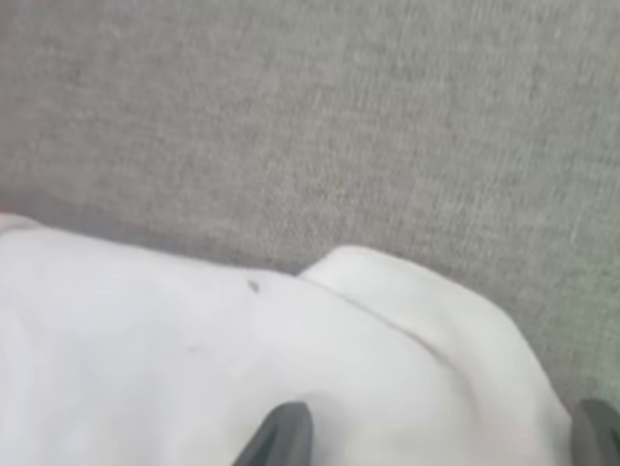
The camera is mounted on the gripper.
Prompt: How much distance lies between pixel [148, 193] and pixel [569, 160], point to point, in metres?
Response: 0.087 meters

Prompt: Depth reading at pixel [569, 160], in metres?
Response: 0.118 meters

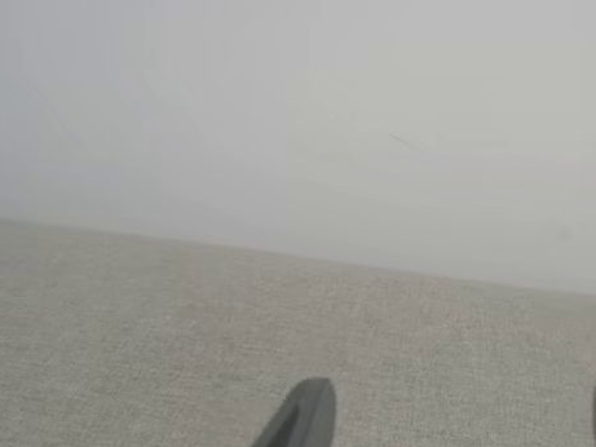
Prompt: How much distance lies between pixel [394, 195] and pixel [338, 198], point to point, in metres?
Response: 0.049 meters

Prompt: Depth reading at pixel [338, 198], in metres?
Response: 0.564 meters

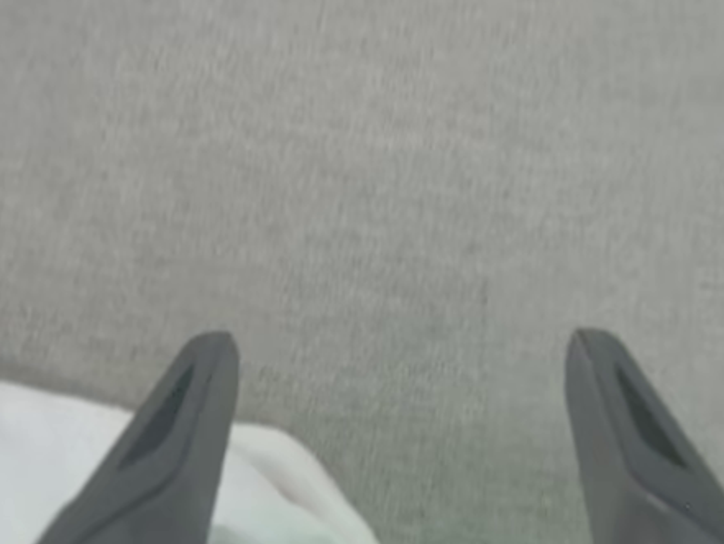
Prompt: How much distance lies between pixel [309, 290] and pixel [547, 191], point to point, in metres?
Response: 0.078 meters

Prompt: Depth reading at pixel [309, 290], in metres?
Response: 0.216 meters

